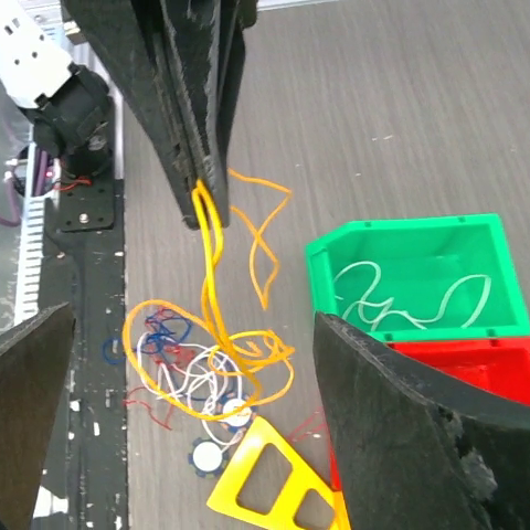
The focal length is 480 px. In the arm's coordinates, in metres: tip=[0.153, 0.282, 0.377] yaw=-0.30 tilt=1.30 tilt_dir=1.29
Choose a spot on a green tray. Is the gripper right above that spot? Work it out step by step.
Green tray: pixel (430, 251)
Going straight down, the gripper lands at: (226, 427)
Offset right in the picture: about 0.221 m
Offset up in the picture: about 0.174 m
Picture right, in the arm's axes = (cos(yaw), sin(yaw)) = (cos(-0.30), sin(-0.30)) = (0.955, -0.296)
Picture up, in the arm's axes = (-sin(yaw), cos(yaw)) = (0.296, 0.955)
Move = offset right * picture right + offset up * picture up = 0.221 * (0.955, -0.296) + 0.174 * (0.296, 0.955) = (0.263, 0.101) m
Target = tip + move = (0.153, 0.282) + (0.263, 0.101) = (0.416, 0.383) m
Length of the move = sqrt(0.263^2 + 0.101^2) = 0.282 m
Lined up (within 0.02 m)? 0.282 >= 0.02, so no
